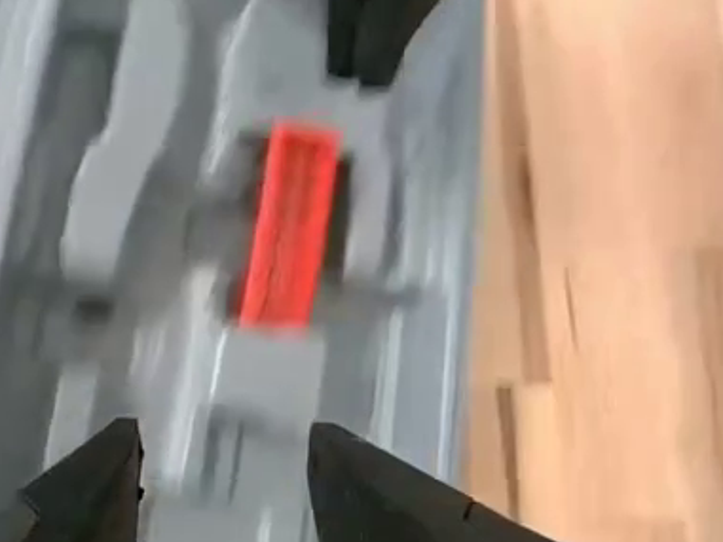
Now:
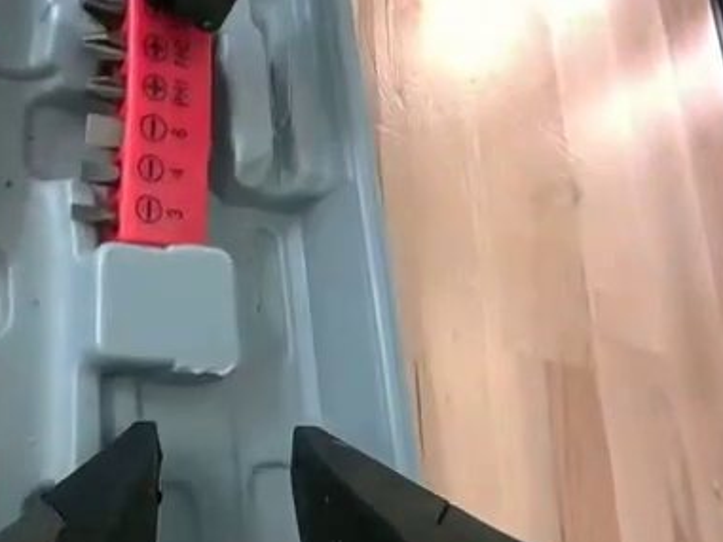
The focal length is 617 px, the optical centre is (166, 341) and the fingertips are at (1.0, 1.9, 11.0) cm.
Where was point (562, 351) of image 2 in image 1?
[715, 232]
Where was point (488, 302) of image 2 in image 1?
[635, 218]
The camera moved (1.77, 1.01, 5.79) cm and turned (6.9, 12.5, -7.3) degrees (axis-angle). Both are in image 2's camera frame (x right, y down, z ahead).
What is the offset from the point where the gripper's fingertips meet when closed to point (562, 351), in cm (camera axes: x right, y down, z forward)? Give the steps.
Same point in image 1: (715, 232)
Lens distortion: too large to triangulate
Depth ~ 18.9 cm
Right of the camera ~ 12.3 cm
Down from the camera ~ 0.3 cm
From the fingertips = (right, down, depth) - fingertips = (12.3, 0.3, 18.9) - (1.0, 1.9, 11.0) = (11.3, -1.6, 7.9) cm
Between the fingers? no
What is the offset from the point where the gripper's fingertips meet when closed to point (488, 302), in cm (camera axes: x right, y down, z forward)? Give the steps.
Same point in image 1: (635, 218)
Lens distortion: too large to triangulate
Depth ~ 17.8 cm
Right of the camera = (x - centre x) * depth / focal length = (488 - 166) * 17.8 / 617 = 9.3 cm
Down from the camera = (y - centre y) * depth / focal length = (302 - 341) * 17.8 / 617 = -1.1 cm
From the fingertips = (right, down, depth) - fingertips = (9.3, -1.1, 17.8) - (1.0, 1.9, 11.0) = (8.3, -3.0, 6.8) cm
Between the fingers? no
